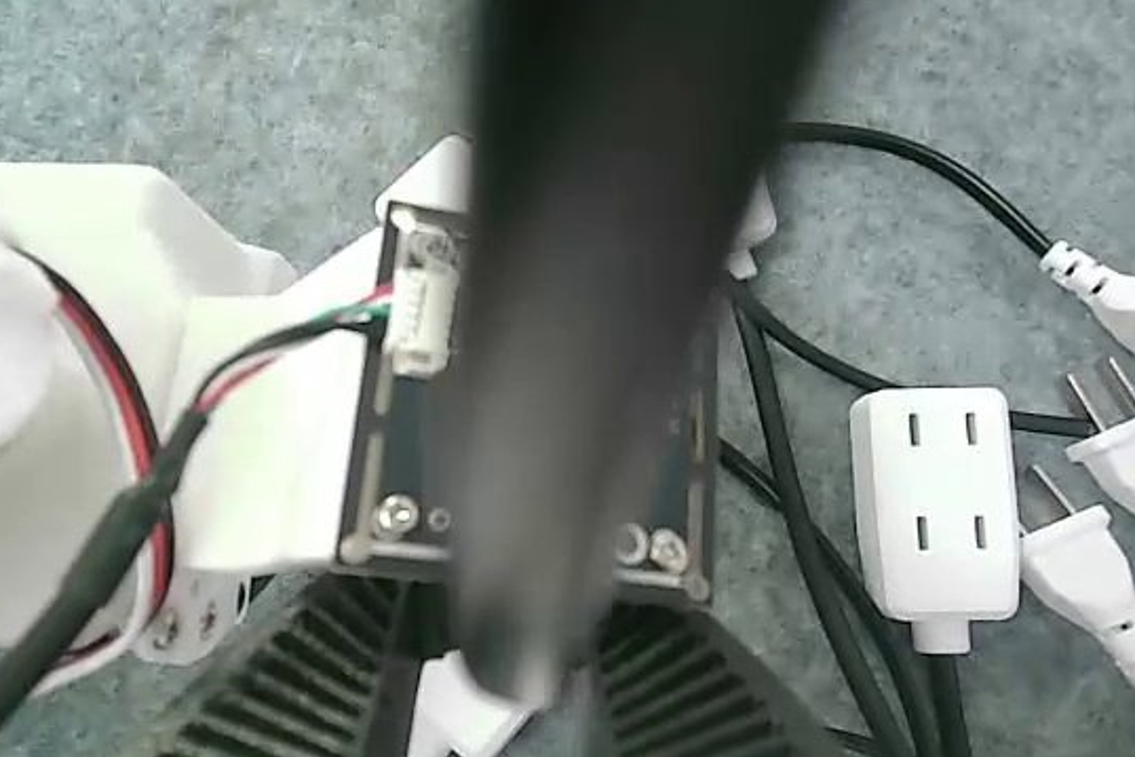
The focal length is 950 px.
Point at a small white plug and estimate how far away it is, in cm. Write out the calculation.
Position in the image: (1076, 570)
Edge pixels: (1047, 606), (1130, 568)
Apparent size = sqrt((1130 - 1047)**2 + (606 - 568)**2) = 91 px
Physical size ~ 1.9 cm
Depth = focal length * physical size / apparent size = 950 * 1.9 / 91 = 19.8 cm
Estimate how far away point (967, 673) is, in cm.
21.4
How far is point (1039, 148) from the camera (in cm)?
25.7
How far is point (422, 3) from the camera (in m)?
0.28
